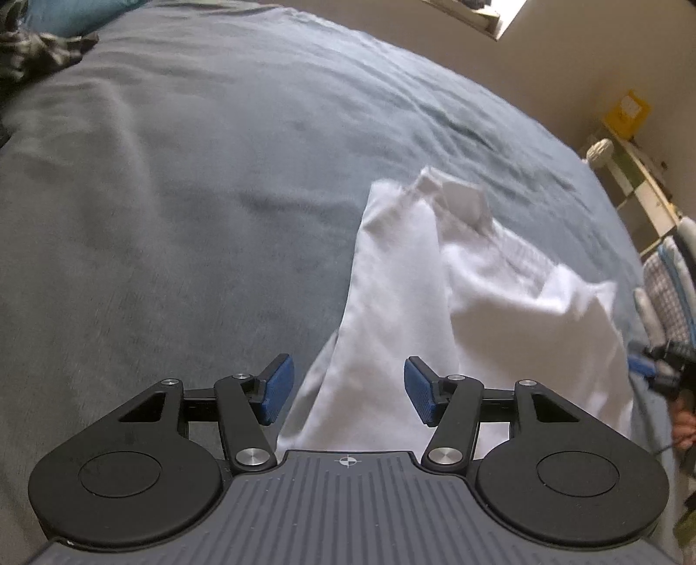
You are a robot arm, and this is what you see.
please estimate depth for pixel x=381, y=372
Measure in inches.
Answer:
8 inches
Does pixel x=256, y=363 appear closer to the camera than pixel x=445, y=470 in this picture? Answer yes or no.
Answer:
No
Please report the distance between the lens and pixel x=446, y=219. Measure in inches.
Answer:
12 inches
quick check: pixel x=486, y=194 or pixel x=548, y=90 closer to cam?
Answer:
Pixel x=486, y=194
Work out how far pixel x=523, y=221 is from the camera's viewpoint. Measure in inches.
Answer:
16 inches
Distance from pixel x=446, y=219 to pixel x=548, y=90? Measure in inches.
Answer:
62 inches
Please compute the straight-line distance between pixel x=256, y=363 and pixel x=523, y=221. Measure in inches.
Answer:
15 inches
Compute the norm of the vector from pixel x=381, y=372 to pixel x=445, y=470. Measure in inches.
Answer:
6 inches
